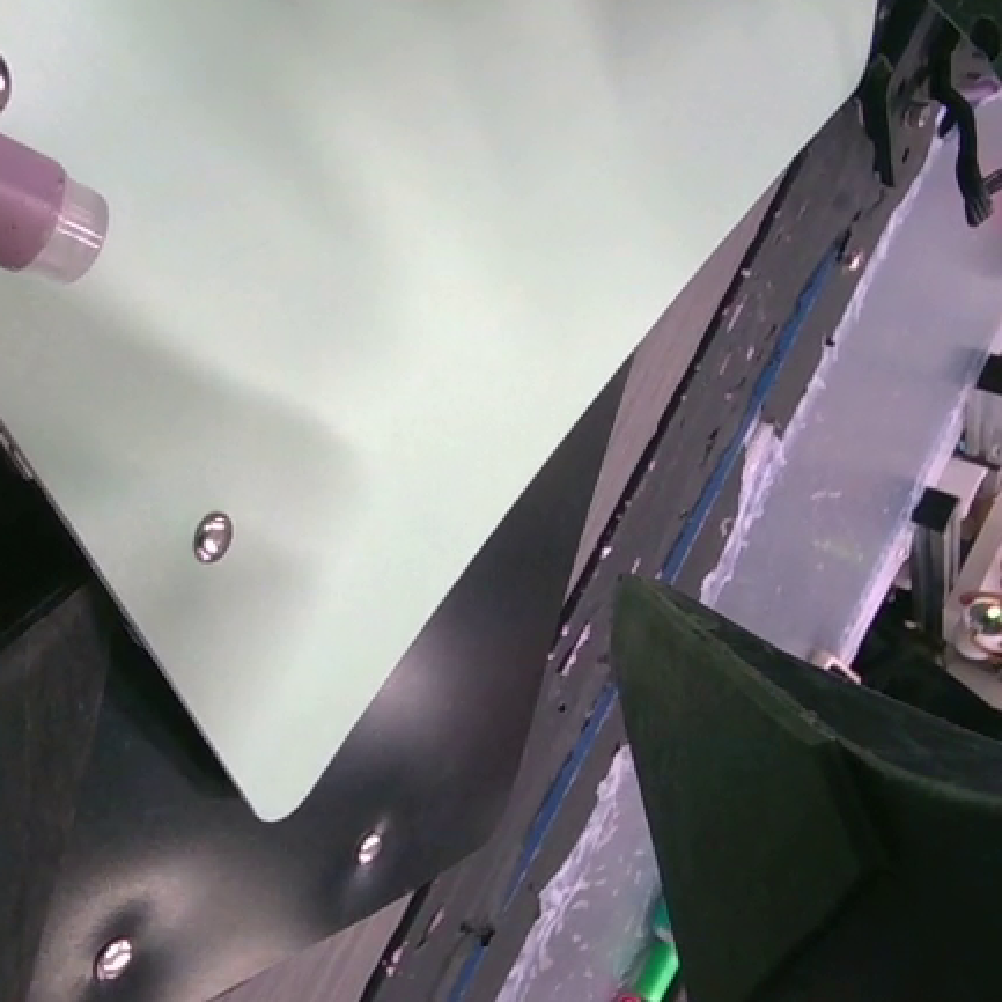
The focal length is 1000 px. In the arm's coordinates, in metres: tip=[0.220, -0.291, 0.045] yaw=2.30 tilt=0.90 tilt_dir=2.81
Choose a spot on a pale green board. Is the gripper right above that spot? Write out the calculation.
Pale green board: pixel (431, 123)
Where the gripper would land: (251, 534)
Error right in the picture ~ 0.046 m
Error up in the picture ~ 0.059 m
Picture right, in the arm's axes = (cos(yaw), sin(yaw)) = (cos(2.30), sin(2.30)) = (-0.666, 0.746)
Picture up, in the arm's axes = (-sin(yaw), cos(yaw)) = (-0.746, -0.666)
Move = error right * picture right + error up * picture up = 0.046 * (-0.666, 0.746) + 0.059 * (-0.746, -0.666) = (-0.075, -0.005) m
Target = tip + move = (0.220, -0.291) + (-0.075, -0.005) = (0.145, -0.296) m
Distance to move = sqrt((-0.075)**2 + (-0.005)**2) = 0.075 m
Lined up (within 0.02 m)? 0.075 >= 0.02, so no
